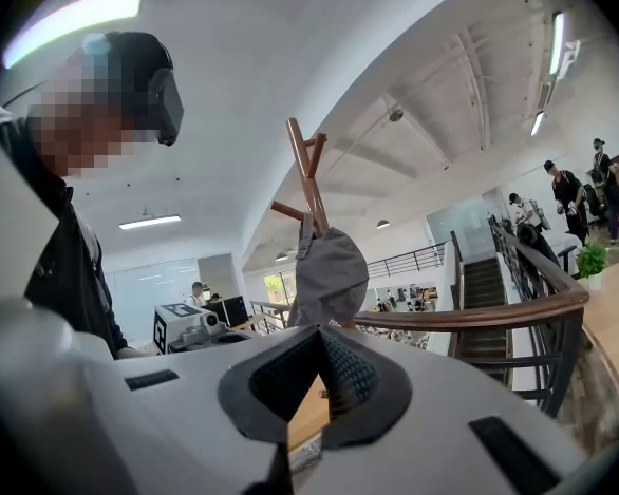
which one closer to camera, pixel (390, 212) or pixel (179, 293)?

pixel (179, 293)

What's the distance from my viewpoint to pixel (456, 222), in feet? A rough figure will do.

14

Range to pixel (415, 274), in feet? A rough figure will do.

17

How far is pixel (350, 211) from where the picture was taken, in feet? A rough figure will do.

19

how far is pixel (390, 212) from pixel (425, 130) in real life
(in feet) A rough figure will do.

11

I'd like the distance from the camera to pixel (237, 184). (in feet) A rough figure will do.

10

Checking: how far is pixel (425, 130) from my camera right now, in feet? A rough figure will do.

8

